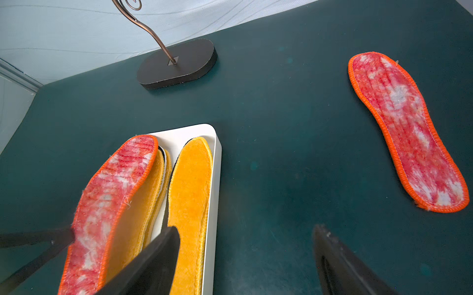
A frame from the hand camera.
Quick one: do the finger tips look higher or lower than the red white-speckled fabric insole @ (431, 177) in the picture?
Lower.
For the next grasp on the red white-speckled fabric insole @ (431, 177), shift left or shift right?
Right.
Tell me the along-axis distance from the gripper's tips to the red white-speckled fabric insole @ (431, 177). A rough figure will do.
4in.
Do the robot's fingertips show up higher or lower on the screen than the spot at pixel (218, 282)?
Higher.
